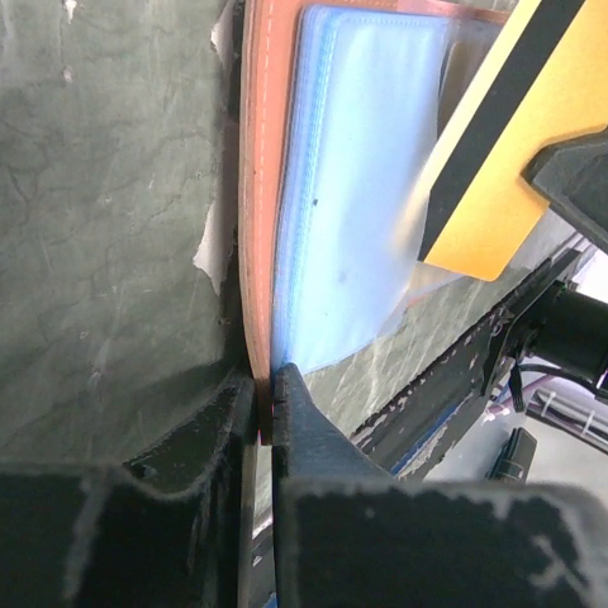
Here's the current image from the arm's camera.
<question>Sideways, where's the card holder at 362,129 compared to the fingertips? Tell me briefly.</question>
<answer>Probably 2.3 centimetres to the right.</answer>
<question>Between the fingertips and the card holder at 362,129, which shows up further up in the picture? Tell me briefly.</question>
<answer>In the picture, the card holder at 362,129 appears further up.</answer>
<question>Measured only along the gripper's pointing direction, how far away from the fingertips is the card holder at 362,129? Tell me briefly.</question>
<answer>About 3.6 centimetres.</answer>
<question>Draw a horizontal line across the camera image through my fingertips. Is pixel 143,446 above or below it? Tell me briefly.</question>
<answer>Pixel 143,446 appears below the fingertips in the camera image.</answer>
